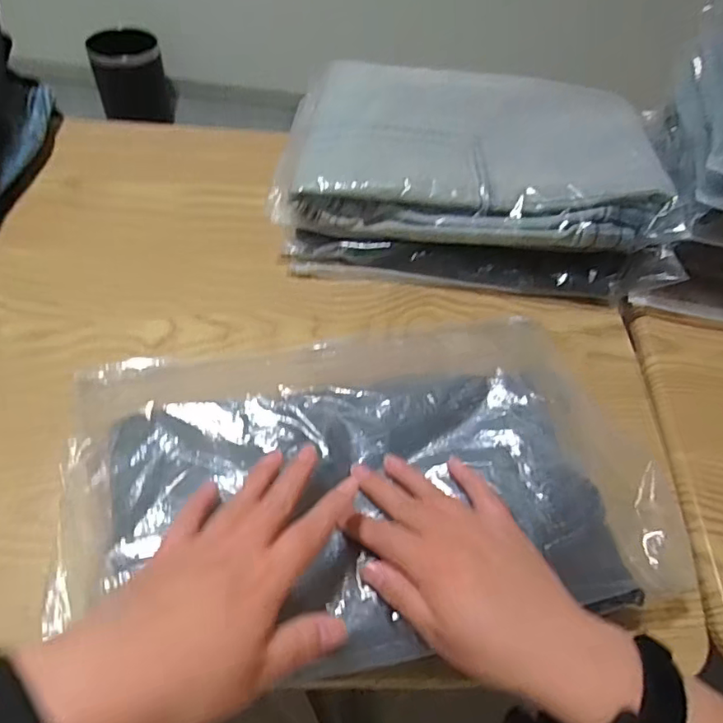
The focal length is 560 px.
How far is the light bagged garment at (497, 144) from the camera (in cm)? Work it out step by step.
Edge pixels: (281, 157), (676, 193)
Physical size: about 39.8 cm
Apparent size = sqrt((676 - 281)^2 + (193 - 157)^2) = 397 px
Depth = focal length * physical size / apparent size = 560 * 39.8 / 397 = 56.1 cm
